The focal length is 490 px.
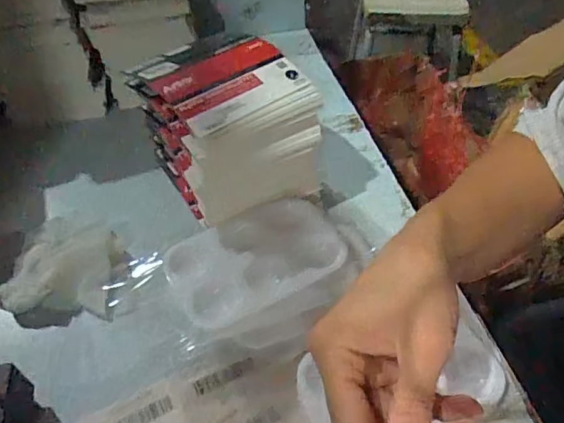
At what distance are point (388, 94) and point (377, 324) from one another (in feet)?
2.35

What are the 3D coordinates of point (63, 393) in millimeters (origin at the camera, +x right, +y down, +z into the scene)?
(-149, 125, 344)

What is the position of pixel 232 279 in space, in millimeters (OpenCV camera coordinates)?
(-34, 47, 343)

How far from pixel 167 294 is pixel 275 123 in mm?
144

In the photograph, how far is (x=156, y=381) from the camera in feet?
1.11

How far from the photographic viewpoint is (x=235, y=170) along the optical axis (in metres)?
0.36

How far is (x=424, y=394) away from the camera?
209 millimetres

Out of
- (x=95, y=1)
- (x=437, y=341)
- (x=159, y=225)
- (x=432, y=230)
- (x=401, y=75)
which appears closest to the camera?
(x=437, y=341)

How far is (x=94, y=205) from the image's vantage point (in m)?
0.46

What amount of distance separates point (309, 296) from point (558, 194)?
7.38 inches

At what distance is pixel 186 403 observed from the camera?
33.1cm

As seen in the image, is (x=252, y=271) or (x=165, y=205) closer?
(x=252, y=271)

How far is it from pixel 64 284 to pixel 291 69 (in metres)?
0.24

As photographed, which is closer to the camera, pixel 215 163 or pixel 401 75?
pixel 215 163

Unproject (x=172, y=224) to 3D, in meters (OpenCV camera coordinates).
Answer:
(-0.096, 0.012, 0.440)

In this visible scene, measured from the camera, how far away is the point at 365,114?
0.90 meters

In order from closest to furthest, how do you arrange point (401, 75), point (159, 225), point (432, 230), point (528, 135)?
point (432, 230) < point (528, 135) < point (159, 225) < point (401, 75)

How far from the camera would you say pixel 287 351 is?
338 millimetres

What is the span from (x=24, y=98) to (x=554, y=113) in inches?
19.60

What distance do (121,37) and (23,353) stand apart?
0.32 metres

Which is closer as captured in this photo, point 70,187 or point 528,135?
point 528,135

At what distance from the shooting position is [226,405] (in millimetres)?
329

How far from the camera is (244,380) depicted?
0.34m
